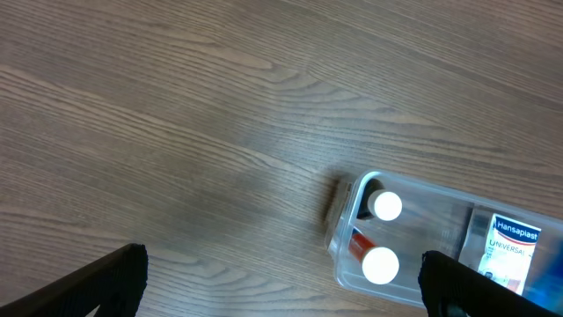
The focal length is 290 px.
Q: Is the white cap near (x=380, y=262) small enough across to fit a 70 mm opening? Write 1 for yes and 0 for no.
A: 1
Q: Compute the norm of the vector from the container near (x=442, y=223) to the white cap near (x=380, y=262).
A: It comes to 213 mm.
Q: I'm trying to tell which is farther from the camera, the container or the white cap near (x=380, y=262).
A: The more distant is the container.
